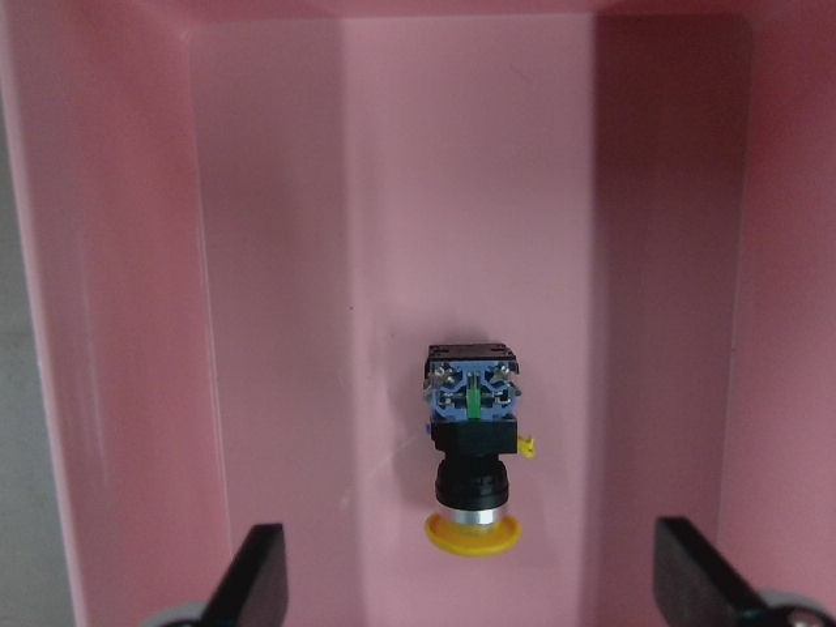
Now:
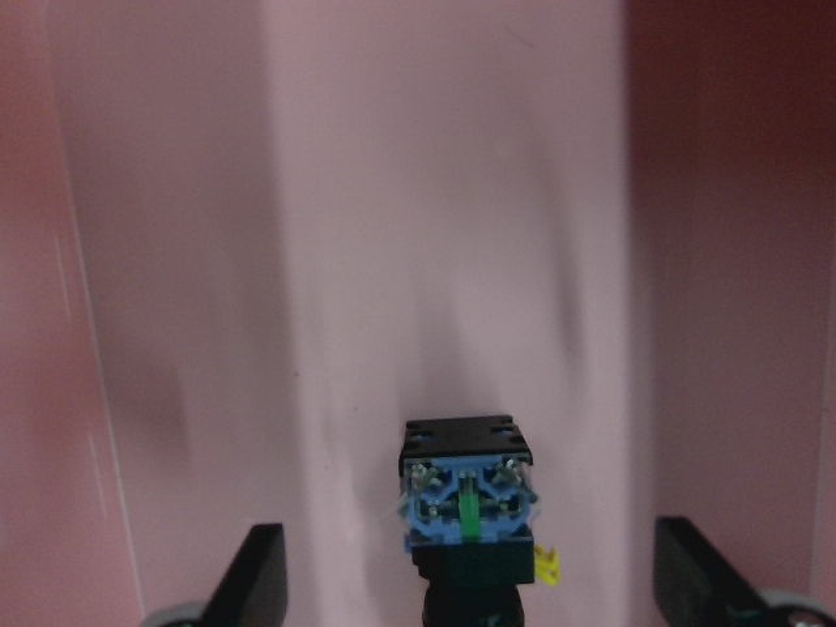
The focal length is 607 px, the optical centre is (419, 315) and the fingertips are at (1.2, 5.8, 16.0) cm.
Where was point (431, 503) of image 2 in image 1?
[447, 395]
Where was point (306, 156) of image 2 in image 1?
[367, 151]
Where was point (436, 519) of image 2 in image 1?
[450, 405]
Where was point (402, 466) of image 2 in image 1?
[428, 369]
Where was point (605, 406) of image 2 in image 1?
[572, 339]
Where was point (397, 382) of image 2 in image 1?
[423, 317]
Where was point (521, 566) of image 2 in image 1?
[508, 440]
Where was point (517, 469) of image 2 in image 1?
[508, 374]
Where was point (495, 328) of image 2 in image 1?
[496, 280]
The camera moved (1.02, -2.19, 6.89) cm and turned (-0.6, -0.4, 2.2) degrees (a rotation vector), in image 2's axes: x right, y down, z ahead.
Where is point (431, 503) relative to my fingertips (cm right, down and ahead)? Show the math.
Match in image 1: (447, 395)
Lens distortion: small
Corrected for the turn = (447, 395) rotated by (0.6, 0.4, -2.2) degrees = (454, 387)
Parallax in y = 387 − 503 = -116 px
Pixels from centre = 387 − 315 = 72 px
Depth = (focal length × move down − pixels from centre × move ahead) / parallax = (607 × (-2.19) − 72 × 6.89) / (-116) = (-1329.33 − 496.08) / (-116) = -1825.41 / (-116) = 15.7 cm
Right of the camera = (x − centre x) × depth / focal length = (431 − 419) × 15.7 / 607 = 0.3 cm
Down from the camera = (y − centre y) × depth / focal length = (503 − 315) × 15.7 / 607 = 4.9 cm
From the fingertips = (right, down, depth) − fingertips = (0.3, 4.9, 15.7) − (1.2, 5.8, 16.0) = (-0.9, -0.9, -0.3) cm
Would closing now pinch that exact spot? yes
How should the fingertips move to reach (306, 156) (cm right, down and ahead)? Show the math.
Match in image 1: (367, 151)
Lens distortion: small
Corrected for the turn = (367, 151) rotated by (0.6, 0.4, -2.2) degrees = (365, 146)
Parallax in x = 365 − 306 = 59 px
Pixels from centre = 365 − 419 = -54 px
Depth = (focal length × move right − pixels from centre × move ahead) / parallax = (607 × 1.02 − (-54) × 6.89) / 59 = (619.14 − (-372.06)) / 59 = 991.2 / 59 = 16.8 cm
Right of the camera = (x − centre x) × depth / focal length = (306 − 419) × 16.8 / 607 = -3.1 cm
Down from the camera = (y − centre y) × depth / focal length = (156 − 315) × 16.8 / 607 = -4.4 cm
From the fingertips = (right, down, depth) − fingertips = (-3.1, -4.4, 16.8) − (1.2, 5.8, 16.0) = (-4.3, -10.2, 0.8) cm
Would closing now pinch that exact spot? no
